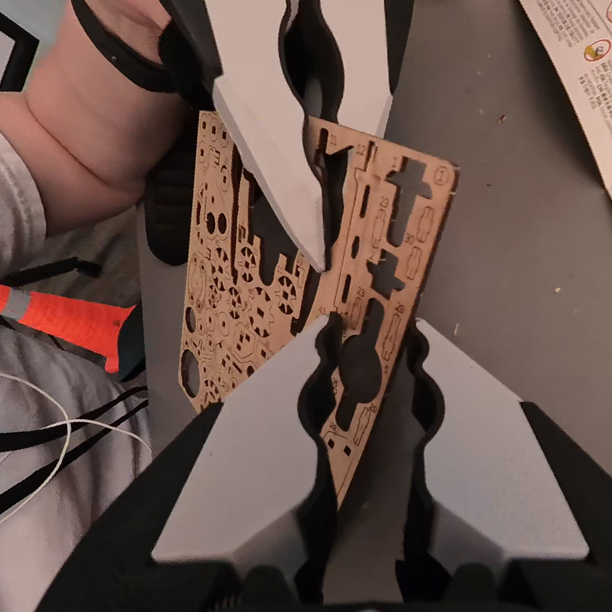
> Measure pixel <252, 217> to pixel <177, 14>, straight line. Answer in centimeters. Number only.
7.6
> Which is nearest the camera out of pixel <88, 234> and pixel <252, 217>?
pixel <252, 217>
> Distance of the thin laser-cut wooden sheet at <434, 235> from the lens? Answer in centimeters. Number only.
11.2
